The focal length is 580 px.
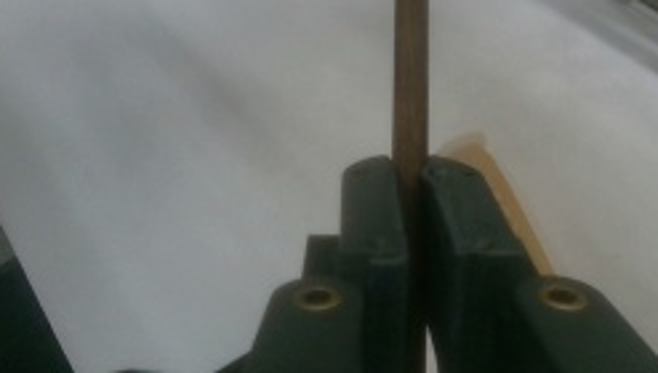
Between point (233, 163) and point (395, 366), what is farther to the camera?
point (233, 163)

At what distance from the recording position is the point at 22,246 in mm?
215

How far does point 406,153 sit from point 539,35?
0.538ft

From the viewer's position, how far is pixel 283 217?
20.4 centimetres

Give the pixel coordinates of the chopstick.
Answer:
(408, 3)

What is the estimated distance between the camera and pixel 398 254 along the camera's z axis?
0.07 metres

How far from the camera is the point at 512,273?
2.76 inches

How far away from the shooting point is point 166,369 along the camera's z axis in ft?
0.60

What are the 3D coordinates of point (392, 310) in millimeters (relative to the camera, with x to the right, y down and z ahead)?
(8, 15, 71)

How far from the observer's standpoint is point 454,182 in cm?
8.5

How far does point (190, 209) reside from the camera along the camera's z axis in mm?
211

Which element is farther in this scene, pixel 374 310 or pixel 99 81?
pixel 99 81

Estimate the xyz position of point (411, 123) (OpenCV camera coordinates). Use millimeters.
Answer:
(13, -10, 88)

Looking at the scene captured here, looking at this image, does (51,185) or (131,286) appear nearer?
(131,286)

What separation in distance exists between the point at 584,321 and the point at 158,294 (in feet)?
0.53

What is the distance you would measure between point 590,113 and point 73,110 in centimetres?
20.3

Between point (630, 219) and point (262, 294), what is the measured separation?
0.399 ft

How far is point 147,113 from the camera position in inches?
9.26
